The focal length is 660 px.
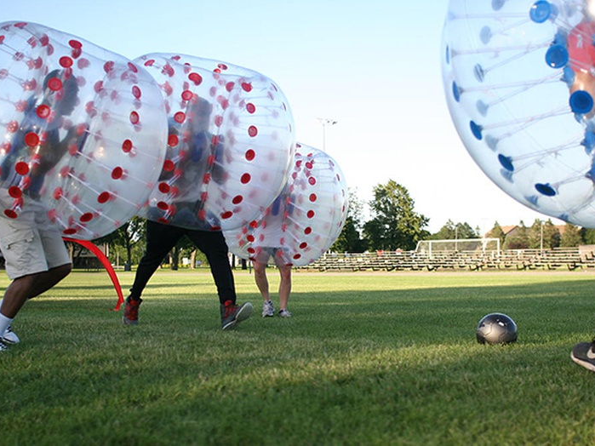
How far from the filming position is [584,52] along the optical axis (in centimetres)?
326

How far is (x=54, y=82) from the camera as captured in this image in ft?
14.5

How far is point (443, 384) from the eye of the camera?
365 centimetres

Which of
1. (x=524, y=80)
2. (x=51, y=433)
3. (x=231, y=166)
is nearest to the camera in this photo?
(x=51, y=433)

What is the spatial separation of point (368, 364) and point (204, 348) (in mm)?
1487

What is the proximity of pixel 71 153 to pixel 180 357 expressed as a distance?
1.58m

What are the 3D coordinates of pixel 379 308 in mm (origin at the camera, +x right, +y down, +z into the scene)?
(1229, 1286, 9948)

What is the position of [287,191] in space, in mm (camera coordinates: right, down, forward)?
(-127, -401, 8332)

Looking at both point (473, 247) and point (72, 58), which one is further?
point (473, 247)

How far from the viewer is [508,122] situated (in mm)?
3649

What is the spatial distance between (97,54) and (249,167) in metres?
1.54

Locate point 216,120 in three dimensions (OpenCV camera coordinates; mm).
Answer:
(-684, -868, 5627)

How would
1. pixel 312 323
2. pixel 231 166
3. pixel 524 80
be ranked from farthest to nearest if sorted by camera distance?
pixel 312 323
pixel 231 166
pixel 524 80

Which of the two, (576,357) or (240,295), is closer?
(576,357)

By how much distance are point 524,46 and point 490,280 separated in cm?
2249

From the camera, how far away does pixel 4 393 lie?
357 centimetres

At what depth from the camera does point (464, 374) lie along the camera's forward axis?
3.93 metres

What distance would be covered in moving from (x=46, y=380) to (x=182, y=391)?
967mm

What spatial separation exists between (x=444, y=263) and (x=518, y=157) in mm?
45590

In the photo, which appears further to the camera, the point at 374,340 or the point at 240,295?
the point at 240,295

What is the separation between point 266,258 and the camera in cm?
842

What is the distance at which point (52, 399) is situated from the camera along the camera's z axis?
3434 mm

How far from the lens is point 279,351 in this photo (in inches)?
195
